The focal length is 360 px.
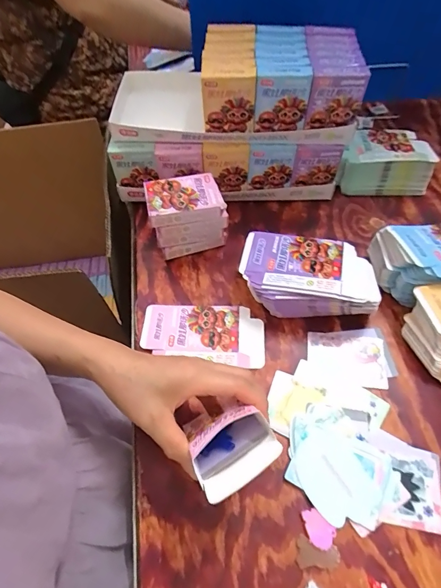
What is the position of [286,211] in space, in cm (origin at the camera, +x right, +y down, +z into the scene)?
(10.2, -12.8, 55.3)

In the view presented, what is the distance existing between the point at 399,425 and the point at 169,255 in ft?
1.140

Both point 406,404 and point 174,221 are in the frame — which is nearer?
point 406,404

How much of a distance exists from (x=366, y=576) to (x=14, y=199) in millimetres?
960

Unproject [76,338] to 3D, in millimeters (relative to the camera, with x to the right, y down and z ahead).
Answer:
(-141, 44, 348)

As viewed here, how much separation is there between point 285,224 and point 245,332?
0.202 meters

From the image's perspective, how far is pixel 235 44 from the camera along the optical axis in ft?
1.486

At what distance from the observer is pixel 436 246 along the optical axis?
0.428m

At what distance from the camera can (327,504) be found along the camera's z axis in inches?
13.11

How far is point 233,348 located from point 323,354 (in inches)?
4.19

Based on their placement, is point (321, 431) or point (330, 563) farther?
point (321, 431)

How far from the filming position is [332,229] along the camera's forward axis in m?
0.537

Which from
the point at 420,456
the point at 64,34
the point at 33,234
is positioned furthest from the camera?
the point at 33,234

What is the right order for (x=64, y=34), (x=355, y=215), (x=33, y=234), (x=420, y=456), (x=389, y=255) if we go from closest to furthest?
(x=420, y=456) < (x=389, y=255) < (x=355, y=215) < (x=64, y=34) < (x=33, y=234)

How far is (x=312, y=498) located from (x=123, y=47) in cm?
101.6

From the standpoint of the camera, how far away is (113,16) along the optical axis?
0.563m

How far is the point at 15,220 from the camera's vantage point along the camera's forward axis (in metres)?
0.883

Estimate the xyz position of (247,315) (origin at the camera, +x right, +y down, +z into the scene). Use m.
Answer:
(0.034, 0.027, 0.451)

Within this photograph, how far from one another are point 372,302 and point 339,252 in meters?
0.071

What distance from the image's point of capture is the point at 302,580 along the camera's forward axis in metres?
0.306

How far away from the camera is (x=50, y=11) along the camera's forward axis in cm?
69.7

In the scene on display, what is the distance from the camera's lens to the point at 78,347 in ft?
1.103

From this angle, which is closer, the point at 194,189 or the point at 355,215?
the point at 194,189
